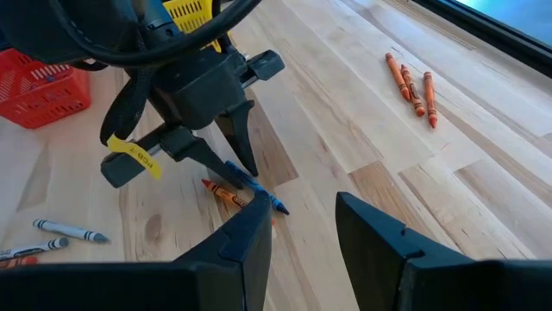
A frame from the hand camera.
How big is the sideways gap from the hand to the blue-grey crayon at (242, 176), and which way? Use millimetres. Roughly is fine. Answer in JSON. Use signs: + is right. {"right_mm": -51}
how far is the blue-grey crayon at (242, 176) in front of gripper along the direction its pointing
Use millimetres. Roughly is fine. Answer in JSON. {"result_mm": 169}
